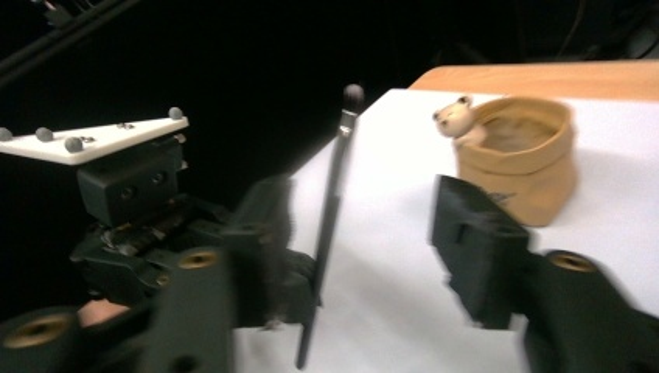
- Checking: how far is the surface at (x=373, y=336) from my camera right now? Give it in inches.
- 10.0 inches.
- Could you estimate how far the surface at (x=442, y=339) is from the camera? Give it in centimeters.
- 22.9 centimeters.
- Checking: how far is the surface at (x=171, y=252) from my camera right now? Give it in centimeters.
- 18.1 centimeters.
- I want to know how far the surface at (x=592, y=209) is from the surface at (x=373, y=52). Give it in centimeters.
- 123.0 centimeters.
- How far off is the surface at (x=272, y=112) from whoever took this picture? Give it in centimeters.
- 122.1 centimeters.
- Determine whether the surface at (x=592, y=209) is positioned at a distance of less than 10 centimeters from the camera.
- No.
